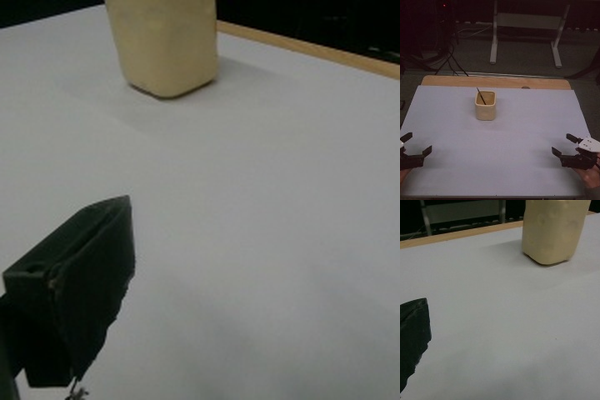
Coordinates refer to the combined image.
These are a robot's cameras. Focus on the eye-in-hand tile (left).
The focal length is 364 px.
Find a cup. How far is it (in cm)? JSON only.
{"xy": [164, 44], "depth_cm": 32.0}
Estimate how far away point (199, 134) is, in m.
0.313
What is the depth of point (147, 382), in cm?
15.9
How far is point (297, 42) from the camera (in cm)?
55.1
